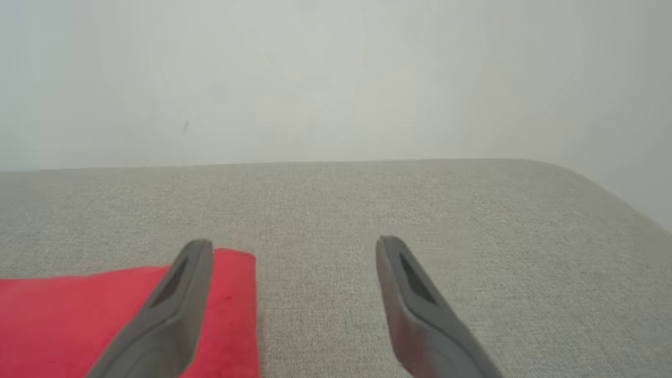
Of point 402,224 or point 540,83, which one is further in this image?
point 540,83

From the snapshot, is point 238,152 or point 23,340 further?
point 238,152

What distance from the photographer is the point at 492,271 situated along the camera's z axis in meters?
0.281

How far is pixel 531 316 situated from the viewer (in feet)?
0.805

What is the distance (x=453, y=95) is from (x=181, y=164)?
0.414 metres

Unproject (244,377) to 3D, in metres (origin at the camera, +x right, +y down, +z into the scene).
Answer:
(-0.038, 0.079, 0.163)

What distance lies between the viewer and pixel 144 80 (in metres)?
0.575

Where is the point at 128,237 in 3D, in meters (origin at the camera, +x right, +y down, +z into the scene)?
(-0.157, 0.036, 0.300)

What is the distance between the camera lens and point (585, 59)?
0.629 meters

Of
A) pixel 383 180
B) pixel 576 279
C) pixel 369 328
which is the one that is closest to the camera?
pixel 369 328

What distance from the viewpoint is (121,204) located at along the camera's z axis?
1.153 ft

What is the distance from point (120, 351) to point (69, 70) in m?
0.617

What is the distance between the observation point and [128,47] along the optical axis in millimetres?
557

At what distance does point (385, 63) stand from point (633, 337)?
0.459 meters

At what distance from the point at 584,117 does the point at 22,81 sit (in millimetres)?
818

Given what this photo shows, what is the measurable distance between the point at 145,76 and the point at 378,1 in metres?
0.327

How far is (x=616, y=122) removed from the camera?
2.206 ft

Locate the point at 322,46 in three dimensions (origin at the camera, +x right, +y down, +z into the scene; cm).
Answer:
(-1.8, -19.1, 58.4)

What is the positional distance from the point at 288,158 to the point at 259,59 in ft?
0.475

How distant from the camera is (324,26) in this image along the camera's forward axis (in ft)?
1.887

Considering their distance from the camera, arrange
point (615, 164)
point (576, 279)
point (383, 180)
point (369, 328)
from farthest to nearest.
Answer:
point (615, 164), point (383, 180), point (576, 279), point (369, 328)

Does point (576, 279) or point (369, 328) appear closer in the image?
point (369, 328)

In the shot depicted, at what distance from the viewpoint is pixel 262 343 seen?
21.5cm
